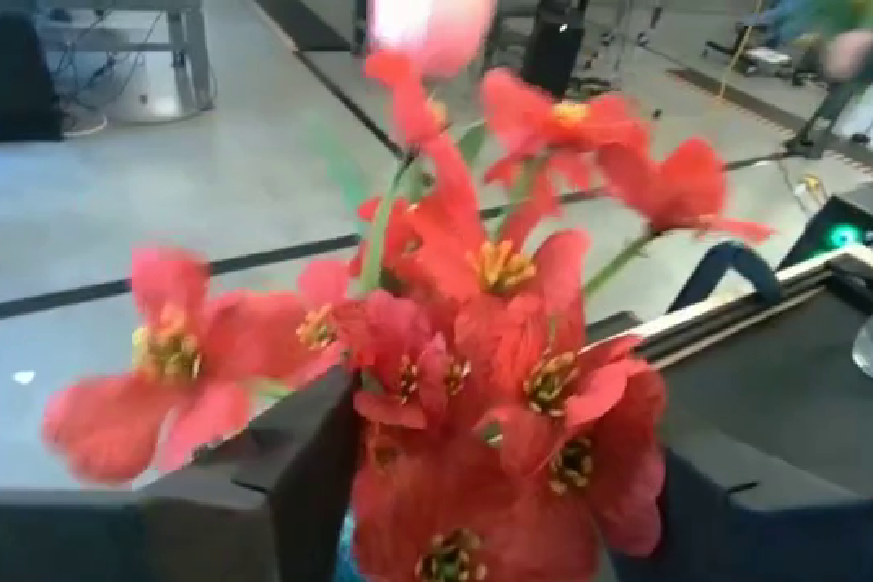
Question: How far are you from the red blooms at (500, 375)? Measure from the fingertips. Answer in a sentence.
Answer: Distance from the claw tips to the red blooms at (500, 375) is estimated at 25 mm.

